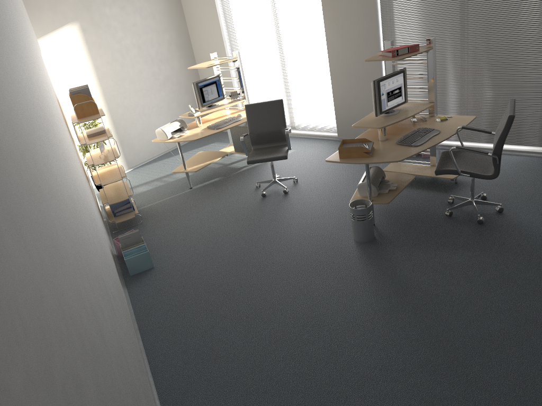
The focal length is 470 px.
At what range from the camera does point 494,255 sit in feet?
13.0

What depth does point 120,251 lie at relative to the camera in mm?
5064

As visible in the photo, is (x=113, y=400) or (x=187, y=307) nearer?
(x=113, y=400)

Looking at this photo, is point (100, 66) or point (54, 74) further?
point (100, 66)

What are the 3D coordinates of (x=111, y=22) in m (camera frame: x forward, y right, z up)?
(7.05, -2.40, 2.71)

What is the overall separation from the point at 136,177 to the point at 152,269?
114 inches

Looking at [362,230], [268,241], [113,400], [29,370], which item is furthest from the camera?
[268,241]

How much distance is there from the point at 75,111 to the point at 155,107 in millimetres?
2752

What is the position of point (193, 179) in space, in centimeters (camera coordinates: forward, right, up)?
(680, -112, 34)

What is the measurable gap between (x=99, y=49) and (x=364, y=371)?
6049 mm

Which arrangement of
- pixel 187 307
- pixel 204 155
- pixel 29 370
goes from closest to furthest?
pixel 29 370, pixel 187 307, pixel 204 155

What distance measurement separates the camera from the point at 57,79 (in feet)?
21.5

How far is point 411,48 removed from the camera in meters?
4.75

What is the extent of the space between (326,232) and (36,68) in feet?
9.69

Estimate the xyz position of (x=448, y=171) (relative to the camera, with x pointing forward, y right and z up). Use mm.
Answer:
(4342, 1643, 291)

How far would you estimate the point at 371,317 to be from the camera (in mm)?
3552

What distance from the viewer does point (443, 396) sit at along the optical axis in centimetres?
283

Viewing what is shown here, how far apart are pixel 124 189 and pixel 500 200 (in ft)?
14.1

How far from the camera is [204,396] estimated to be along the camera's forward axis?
124 inches

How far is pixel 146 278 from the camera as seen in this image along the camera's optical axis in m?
4.62

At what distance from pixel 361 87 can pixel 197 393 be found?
188 inches

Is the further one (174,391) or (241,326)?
(241,326)

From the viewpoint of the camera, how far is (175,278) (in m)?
4.52
